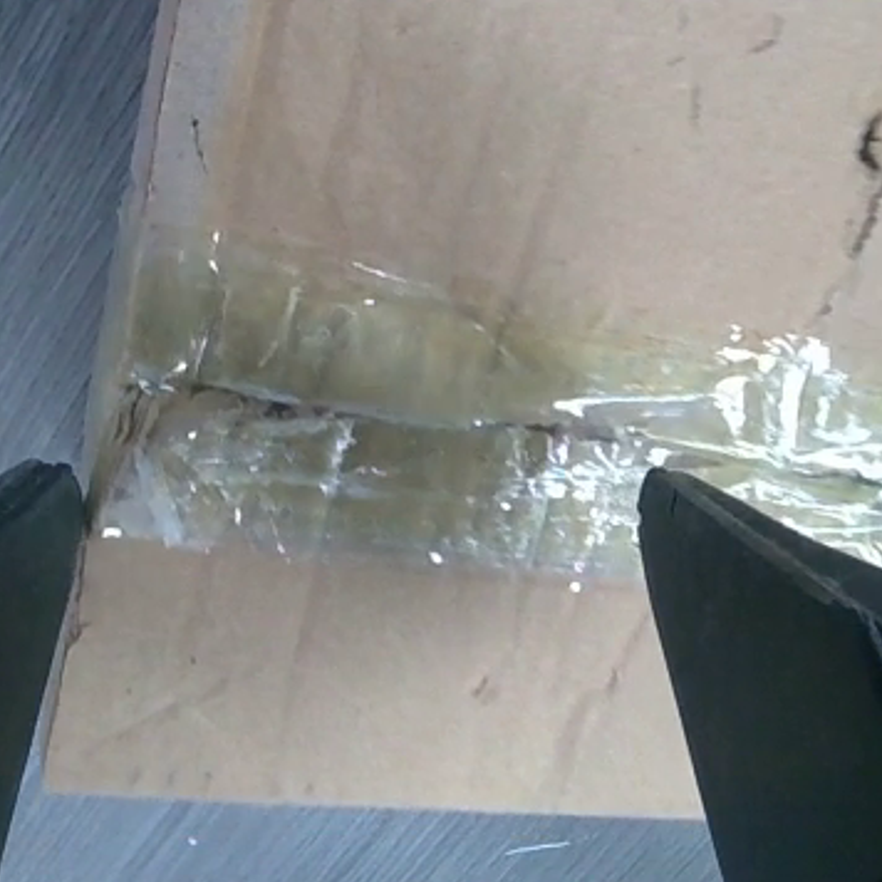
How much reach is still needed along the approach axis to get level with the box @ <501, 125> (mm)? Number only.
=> 32
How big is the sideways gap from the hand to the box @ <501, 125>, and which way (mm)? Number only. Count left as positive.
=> -21
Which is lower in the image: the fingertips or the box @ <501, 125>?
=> the fingertips
